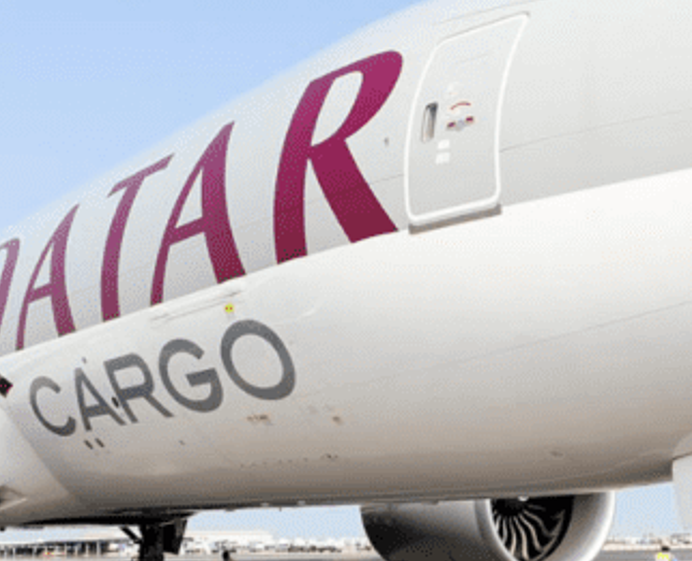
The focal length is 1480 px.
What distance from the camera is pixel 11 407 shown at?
1328cm

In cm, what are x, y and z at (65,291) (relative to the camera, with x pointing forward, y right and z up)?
(1251, -233, -9)

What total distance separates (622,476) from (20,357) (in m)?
6.13

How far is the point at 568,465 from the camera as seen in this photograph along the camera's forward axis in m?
8.72

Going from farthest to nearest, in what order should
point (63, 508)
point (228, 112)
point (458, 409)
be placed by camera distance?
point (63, 508), point (228, 112), point (458, 409)

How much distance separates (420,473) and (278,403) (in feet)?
3.46

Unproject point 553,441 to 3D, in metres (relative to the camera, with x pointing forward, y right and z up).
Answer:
(8.40, 1.18, -0.92)

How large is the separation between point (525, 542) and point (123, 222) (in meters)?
5.17

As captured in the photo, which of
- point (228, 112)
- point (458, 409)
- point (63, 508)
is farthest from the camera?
point (63, 508)

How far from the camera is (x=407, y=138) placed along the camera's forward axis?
8.71m

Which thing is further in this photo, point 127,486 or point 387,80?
point 127,486

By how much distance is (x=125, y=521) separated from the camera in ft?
53.1

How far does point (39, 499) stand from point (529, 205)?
7.35 m

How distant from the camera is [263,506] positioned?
1223 centimetres

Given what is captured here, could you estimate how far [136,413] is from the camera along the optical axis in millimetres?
11386

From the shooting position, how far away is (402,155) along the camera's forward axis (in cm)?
869

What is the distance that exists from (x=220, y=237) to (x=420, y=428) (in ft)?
7.15

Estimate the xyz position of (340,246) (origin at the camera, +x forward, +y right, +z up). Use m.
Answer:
(8.99, -0.03, 0.21)

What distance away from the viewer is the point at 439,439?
8.88 m

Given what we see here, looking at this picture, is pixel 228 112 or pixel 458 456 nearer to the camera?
pixel 458 456

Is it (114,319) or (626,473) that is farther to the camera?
(114,319)

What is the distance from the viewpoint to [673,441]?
815 cm

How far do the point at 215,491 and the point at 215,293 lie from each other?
7.58ft
